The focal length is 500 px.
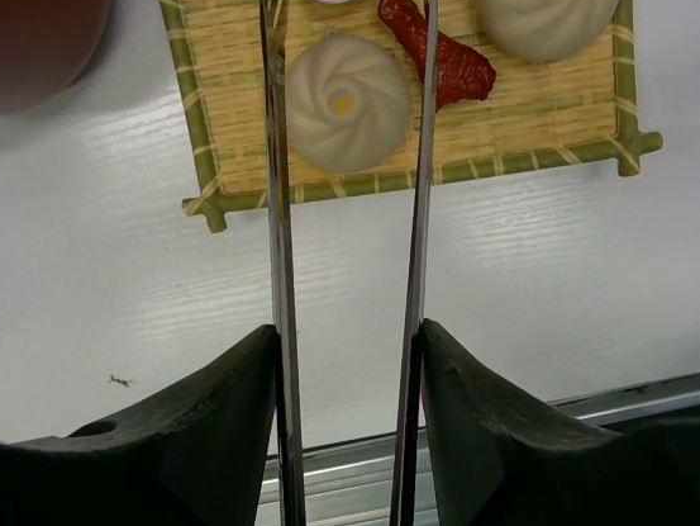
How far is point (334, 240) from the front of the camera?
273 millimetres

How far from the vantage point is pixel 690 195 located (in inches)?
10.02

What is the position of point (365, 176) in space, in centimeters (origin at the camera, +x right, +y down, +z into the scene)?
(0.8, -4.3, 25.1)

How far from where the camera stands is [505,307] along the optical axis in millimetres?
279

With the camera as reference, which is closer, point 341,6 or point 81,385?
point 341,6

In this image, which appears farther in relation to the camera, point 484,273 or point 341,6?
point 484,273

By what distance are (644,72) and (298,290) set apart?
8.22 inches

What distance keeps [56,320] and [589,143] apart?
1.006 feet

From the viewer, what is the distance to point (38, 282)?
0.954 feet

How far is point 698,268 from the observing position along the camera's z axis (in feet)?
0.872

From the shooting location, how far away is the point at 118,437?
0.225 feet

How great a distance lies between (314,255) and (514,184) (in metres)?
0.113

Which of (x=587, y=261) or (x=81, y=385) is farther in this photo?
(x=81, y=385)

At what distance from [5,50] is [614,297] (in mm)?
302

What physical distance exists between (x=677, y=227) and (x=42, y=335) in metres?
0.367

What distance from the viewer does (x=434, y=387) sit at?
0.381ft

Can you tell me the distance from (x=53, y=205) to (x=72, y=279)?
4.3 centimetres

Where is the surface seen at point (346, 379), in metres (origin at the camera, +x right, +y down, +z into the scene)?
(-0.002, 0.070, 0.299)

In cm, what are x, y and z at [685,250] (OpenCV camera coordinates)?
(18.2, -0.7, 26.3)

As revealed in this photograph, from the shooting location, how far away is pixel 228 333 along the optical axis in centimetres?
29.5

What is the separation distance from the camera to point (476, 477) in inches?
2.90

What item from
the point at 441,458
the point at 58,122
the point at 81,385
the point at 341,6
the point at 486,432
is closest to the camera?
the point at 486,432

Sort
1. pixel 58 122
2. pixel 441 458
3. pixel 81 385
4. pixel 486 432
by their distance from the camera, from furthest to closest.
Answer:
pixel 81 385 → pixel 58 122 → pixel 441 458 → pixel 486 432
